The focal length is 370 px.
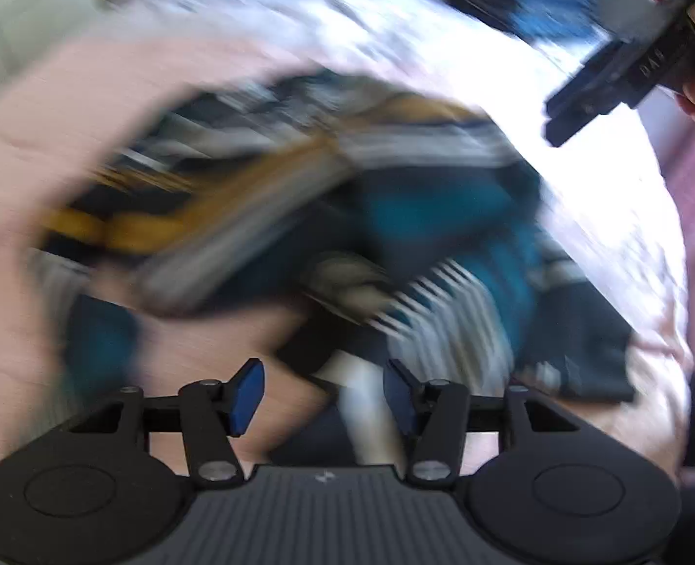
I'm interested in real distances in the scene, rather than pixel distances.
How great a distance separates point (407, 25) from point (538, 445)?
727 mm

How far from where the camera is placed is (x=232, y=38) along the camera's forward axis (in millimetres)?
542

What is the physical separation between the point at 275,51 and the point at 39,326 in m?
0.534

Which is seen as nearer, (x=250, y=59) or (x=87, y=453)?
(x=87, y=453)

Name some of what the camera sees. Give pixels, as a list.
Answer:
- striped garment (331, 220)

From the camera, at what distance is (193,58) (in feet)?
1.672

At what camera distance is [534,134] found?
391mm

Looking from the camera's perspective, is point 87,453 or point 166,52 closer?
point 87,453

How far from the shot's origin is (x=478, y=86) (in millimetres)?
448

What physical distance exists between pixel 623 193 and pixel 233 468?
492mm

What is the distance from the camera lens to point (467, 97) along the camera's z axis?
432mm

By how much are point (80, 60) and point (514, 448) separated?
1.010m

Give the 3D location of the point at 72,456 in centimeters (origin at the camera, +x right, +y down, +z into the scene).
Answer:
(-5.5, 3.6, 5.1)

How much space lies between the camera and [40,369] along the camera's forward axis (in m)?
0.244

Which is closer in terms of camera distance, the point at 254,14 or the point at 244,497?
the point at 244,497

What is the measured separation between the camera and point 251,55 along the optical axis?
0.502 meters

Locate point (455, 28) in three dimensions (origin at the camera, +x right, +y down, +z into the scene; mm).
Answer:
(217, -495, 559)

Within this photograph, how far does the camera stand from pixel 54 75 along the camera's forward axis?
0.542 m
